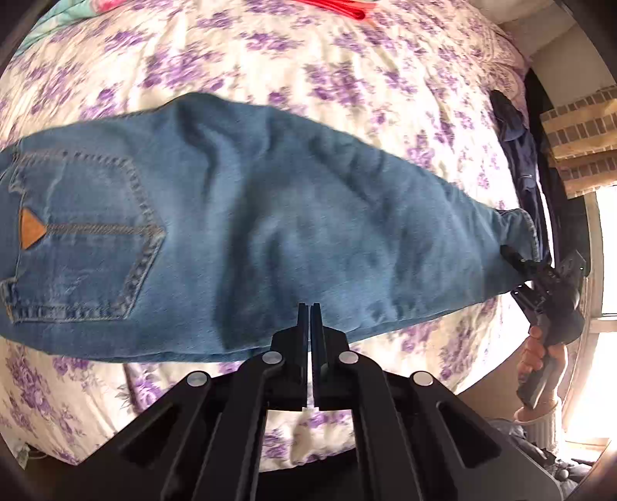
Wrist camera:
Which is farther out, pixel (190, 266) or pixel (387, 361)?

pixel (387, 361)

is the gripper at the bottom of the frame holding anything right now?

No, its black fingers look closed together with nothing held between them.

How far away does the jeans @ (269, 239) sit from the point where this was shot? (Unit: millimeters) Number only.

148

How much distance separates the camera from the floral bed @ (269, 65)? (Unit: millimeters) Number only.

167

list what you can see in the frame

jeans, floral bedding, black gripper fingers, a hand holding a black device, dark fabric, red item, window

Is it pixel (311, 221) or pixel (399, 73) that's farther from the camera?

pixel (399, 73)

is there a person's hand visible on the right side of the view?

Yes, a hand is visible at the right, gripping a black device.

